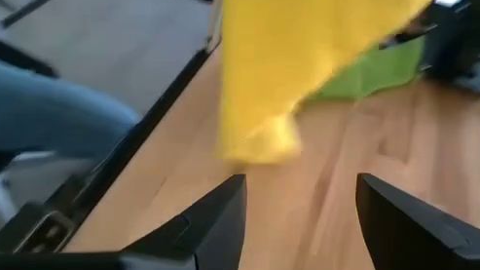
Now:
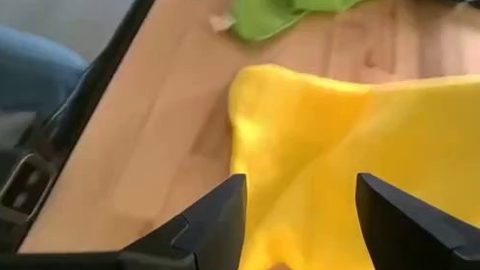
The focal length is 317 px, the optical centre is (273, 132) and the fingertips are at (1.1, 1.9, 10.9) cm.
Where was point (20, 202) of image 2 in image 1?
[37, 251]
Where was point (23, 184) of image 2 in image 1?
[43, 236]
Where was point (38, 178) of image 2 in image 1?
[57, 232]
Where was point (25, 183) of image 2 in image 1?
[45, 235]
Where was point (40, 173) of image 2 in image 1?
[59, 228]
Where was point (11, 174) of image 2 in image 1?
[34, 227]
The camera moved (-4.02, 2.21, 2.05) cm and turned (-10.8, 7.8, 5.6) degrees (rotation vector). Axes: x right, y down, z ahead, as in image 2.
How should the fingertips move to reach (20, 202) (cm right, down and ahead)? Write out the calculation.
Match in image 1: (37, 251)
Lens distortion: small
Corrected for the turn = (37, 251) rotated by (10.8, -7.8, -5.6) degrees = (-9, 221)
Shift in x = -9 − 20 = -29 px
Pixels from centre = -9 − 273 = -282 px
Depth = (focal length × move right − pixels from centre × move ahead) ÷ shift = (317 × (-4.02) − (-282) × 2.05) ÷ (-29) = (-1274.34 − (-578.1)) ÷ (-29) = -696.24 ÷ (-29) = 24.0 cm
Right of the camera ≈ -19.4 cm
Down from the camera ≈ 5.3 cm
Offset = (right, down, depth) − fingertips = (-19.4, 5.3, 24.0) − (1.1, 1.9, 10.9) = (-20.5, 3.4, 13.1) cm
Is that point where the fingertips would close? no
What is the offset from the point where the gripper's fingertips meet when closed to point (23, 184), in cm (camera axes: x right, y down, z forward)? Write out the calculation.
Match in image 1: (43, 236)
Lens distortion: small
Corrected for the turn = (43, 236) rotated by (10.8, -7.8, -5.6) degrees = (-6, 206)
Shift in x = -6 − 23 = -29 px
Pixels from centre = -6 − 273 = -279 px
Depth = (focal length × move right − pixels from centre × move ahead) ÷ shift = (317 × (-4.02) − (-279) × 2.05) ÷ (-29) = (-1274.34 − (-571.95)) ÷ (-29) = -702.39 ÷ (-29) = 24.2 cm
Right of the camera ≈ -19.4 cm
Down from the camera ≈ 4.0 cm
Offset = (right, down, depth) − fingertips = (-19.4, 4.0, 24.2) − (1.1, 1.9, 10.9) = (-20.5, 2.1, 13.3) cm
Is that point where the fingertips would close? no
